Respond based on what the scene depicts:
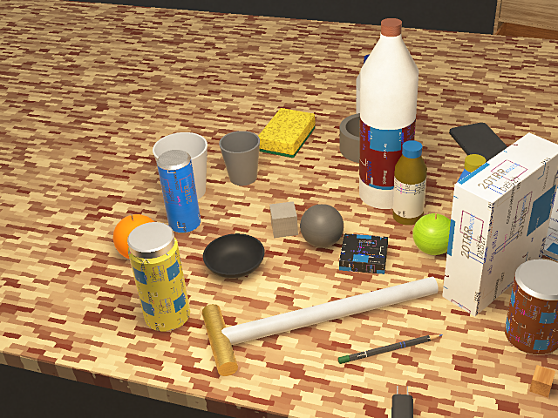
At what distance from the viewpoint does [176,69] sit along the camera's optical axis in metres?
1.664

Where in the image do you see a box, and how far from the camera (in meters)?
[500,220], 0.938 meters

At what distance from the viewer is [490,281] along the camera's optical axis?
39.52 inches

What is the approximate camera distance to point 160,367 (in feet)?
3.233

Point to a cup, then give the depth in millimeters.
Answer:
[241, 162], 1258 millimeters

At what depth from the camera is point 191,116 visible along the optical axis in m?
1.497

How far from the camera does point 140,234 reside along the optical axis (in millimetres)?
966

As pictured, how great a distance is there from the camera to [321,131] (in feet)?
4.667

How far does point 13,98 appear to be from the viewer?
1.597 m

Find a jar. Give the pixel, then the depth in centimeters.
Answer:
(159, 276), 96.5 centimeters

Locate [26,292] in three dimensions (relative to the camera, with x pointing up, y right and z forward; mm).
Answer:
(-126, -380, 1116)

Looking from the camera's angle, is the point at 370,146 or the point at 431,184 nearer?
the point at 370,146

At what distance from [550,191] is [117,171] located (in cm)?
75.6

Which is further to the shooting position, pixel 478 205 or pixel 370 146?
pixel 370 146

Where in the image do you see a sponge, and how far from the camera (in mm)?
[287,132], 1366 mm

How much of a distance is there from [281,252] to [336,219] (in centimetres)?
10.4

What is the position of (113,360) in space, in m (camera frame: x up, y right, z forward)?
(-0.205, -0.224, 1.000)

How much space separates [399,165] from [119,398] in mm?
1292

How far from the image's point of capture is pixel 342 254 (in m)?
1.109

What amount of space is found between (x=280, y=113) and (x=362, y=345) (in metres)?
0.576
